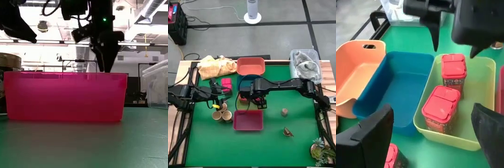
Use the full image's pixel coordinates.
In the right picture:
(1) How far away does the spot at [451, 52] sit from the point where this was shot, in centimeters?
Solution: Around 49.7 centimeters.
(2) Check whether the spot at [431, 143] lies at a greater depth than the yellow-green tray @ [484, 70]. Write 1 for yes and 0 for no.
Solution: 0
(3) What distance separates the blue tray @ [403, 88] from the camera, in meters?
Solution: Around 0.406 meters.
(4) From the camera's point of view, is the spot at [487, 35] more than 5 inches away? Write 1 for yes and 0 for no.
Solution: 1
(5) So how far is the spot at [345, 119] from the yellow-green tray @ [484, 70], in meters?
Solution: Around 0.356 meters.
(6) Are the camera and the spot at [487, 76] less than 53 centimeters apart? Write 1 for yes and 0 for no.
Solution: 1
